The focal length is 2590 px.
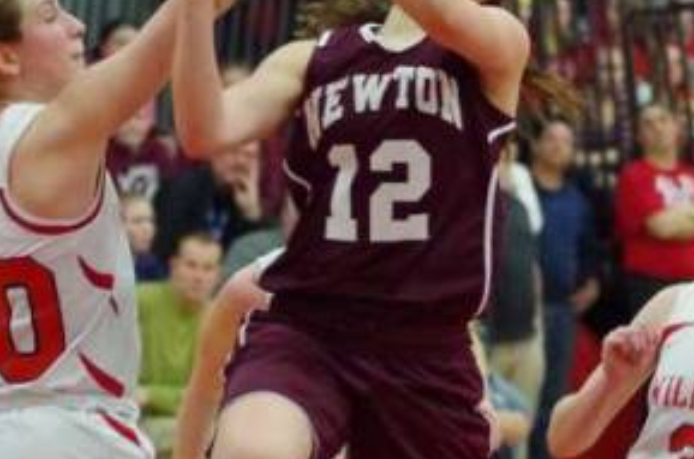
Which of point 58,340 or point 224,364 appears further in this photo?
point 224,364

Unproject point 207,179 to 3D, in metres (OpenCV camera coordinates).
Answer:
(-0.61, -0.22, 11.37)

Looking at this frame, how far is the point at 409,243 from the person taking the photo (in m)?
5.06

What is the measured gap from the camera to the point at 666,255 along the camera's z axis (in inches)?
497

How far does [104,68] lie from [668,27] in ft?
34.3

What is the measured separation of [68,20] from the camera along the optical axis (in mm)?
4983

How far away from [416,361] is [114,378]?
2.06 feet

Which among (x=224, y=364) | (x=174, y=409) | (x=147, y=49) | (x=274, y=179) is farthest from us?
(x=274, y=179)

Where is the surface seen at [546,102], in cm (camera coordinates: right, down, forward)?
(44, -28, 573)

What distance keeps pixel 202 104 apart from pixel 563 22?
30.7 feet

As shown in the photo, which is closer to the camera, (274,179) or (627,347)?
(627,347)

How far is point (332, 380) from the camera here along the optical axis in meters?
4.99

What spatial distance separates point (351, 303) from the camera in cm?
505

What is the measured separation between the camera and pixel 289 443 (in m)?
4.74

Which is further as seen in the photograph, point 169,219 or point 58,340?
point 169,219

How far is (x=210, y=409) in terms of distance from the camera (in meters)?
5.84

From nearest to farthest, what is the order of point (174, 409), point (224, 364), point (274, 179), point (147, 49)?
point (147, 49) < point (224, 364) < point (174, 409) < point (274, 179)

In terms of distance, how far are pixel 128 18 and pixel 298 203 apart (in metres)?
9.11

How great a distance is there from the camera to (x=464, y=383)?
5.13m

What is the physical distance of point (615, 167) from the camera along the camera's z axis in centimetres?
1393

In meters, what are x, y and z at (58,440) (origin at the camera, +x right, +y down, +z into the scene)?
(-0.51, 0.38, 4.66)

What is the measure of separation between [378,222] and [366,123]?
0.20 meters

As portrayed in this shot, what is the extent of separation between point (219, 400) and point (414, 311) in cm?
96
